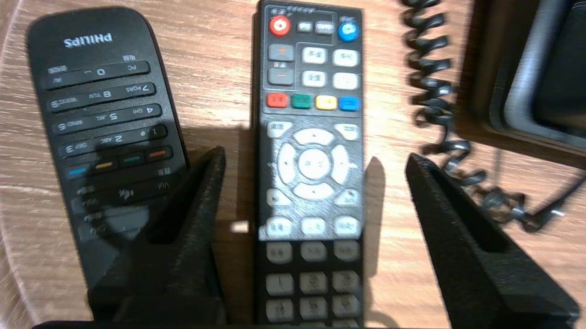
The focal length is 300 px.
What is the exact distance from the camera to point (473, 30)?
0.152m

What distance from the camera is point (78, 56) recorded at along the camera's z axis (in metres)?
0.111

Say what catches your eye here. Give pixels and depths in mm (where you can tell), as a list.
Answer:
- remote (310, 191): 119 mm
- coiled cord (439, 114)

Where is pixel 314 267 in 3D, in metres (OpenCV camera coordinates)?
(0.007, 0.032, 0.099)

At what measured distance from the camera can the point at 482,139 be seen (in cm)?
15.4

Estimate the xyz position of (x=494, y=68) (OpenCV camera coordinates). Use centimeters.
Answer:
(9.4, -4.7, 14.0)

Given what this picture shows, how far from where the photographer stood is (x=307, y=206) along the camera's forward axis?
4.69 inches

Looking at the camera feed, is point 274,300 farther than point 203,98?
No

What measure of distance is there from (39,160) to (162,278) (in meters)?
0.112

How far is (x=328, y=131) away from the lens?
0.121 meters

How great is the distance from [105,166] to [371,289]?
13.0 cm

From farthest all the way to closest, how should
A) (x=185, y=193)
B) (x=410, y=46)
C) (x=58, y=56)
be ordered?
1. (x=410, y=46)
2. (x=58, y=56)
3. (x=185, y=193)

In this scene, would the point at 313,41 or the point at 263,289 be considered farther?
the point at 313,41

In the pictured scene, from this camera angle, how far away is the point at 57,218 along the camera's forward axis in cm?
12.5

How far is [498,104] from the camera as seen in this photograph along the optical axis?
13.8cm

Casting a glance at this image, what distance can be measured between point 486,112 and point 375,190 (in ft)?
0.209

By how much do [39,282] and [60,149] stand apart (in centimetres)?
6.0

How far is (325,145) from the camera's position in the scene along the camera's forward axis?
0.397ft
